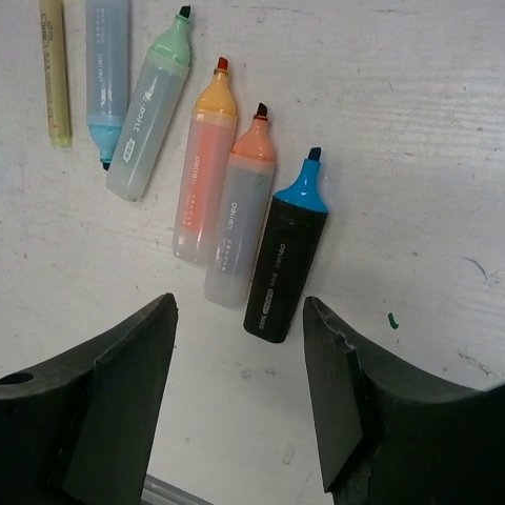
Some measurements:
Q1. How far are the gripper fingertips from the thin yellow pen (cm)? Reply in plain English.
A1. 20.1 centimeters, roughly.

